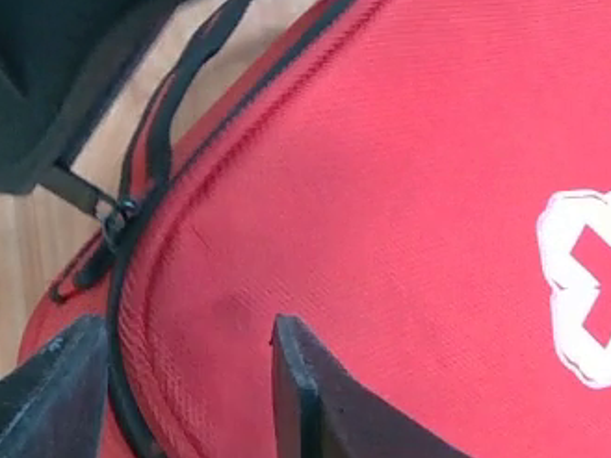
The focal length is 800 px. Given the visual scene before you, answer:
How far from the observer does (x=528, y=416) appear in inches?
8.20

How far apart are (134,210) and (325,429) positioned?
8.4 cm

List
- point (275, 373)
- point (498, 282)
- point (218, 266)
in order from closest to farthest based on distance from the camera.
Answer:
point (275, 373) < point (218, 266) < point (498, 282)

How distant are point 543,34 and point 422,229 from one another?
3.14 inches

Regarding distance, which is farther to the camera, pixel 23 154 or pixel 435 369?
pixel 435 369

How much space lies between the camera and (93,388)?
5.10 inches

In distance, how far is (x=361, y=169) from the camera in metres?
0.19

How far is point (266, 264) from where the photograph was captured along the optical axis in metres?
0.17

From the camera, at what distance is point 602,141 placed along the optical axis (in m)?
0.24

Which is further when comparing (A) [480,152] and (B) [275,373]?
(A) [480,152]

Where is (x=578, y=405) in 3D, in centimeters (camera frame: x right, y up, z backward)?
(7.1, -4.7, -21.9)

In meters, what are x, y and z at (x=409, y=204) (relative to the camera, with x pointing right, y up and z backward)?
(0.025, 0.006, -0.198)

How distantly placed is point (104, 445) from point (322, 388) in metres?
0.07

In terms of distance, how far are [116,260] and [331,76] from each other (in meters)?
0.07

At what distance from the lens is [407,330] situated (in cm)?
19.1

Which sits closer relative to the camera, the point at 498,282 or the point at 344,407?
the point at 344,407

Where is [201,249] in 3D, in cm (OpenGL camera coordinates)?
(-2.1, -0.4, -16.1)

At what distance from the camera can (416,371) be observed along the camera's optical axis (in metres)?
0.19

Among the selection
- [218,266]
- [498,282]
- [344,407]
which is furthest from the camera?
[498,282]

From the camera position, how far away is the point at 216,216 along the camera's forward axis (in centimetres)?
16.5

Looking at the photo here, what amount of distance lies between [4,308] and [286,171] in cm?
11.0

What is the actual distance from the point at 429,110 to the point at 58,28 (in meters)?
0.11

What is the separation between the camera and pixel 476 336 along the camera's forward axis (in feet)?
0.67
